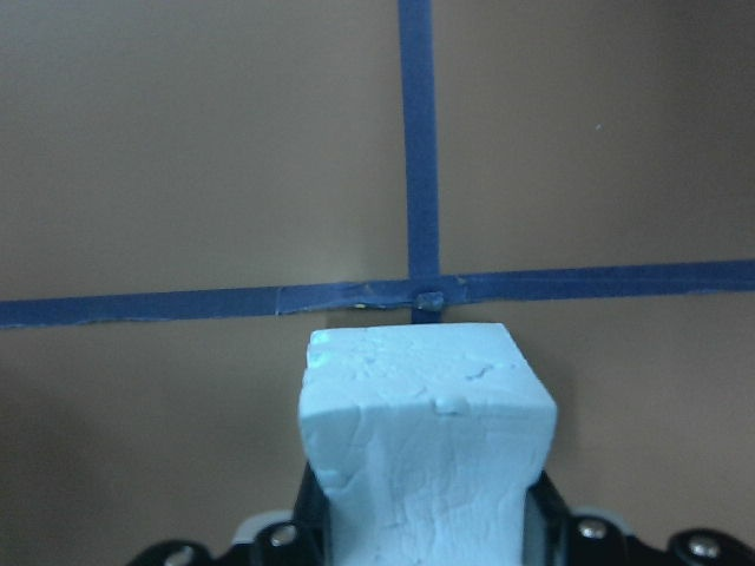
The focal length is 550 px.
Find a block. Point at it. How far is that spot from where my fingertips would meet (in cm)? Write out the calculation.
Where the fingertips would meet: at (421, 484), depth ≈ 16.0 cm
Block: at (428, 419), depth ≈ 12.2 cm
Forward = object depth − fingertip depth = 12.2 − 16.0 = -3.8 cm
Right of the fingertips ≈ -0.1 cm
Down from the fingertips ≈ -2.9 cm
Total distance = √(forward² + right² + down²) = √((-3.8)² + (-0.1)² + (-2.9)²) = 4.8 cm
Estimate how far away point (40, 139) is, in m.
0.182
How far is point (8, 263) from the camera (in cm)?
18.8
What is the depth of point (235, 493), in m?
0.193
